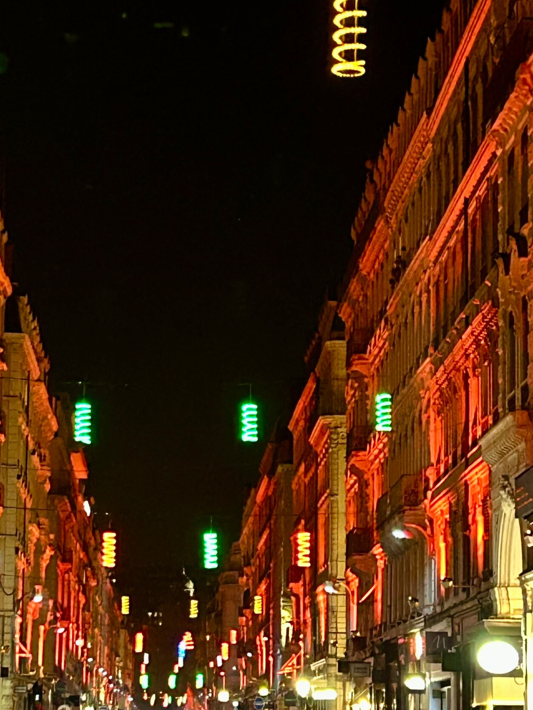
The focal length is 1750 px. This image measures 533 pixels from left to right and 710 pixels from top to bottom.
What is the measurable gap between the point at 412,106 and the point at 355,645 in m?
25.3

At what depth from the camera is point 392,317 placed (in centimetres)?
6390

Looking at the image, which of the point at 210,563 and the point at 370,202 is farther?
the point at 370,202

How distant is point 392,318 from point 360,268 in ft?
28.5

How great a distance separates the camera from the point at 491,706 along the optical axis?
41525 mm

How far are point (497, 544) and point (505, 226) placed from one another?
7.58m

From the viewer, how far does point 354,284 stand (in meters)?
76.0

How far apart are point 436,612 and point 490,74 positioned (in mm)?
16846

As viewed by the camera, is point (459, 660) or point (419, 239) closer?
point (459, 660)

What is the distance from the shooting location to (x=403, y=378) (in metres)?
60.6

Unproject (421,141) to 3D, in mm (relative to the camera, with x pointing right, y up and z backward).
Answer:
(4949, 6839, -56184)

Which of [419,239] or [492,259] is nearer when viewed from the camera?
[492,259]

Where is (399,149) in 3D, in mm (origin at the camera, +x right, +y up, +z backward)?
(4732, 7314, -62312)

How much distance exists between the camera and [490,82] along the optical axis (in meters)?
41.4

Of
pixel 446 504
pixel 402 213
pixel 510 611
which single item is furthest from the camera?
pixel 402 213

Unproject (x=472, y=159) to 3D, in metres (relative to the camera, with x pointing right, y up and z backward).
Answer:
(5.40, 5.13, -46.04)

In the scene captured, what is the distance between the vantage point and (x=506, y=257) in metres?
39.5

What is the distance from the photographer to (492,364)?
43363 mm

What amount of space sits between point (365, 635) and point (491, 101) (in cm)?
3607

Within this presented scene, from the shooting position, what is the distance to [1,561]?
78.6 meters

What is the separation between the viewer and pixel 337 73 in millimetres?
17694

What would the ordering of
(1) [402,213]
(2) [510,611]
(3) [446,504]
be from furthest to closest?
(1) [402,213] → (3) [446,504] → (2) [510,611]

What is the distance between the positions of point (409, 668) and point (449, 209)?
15.7 m
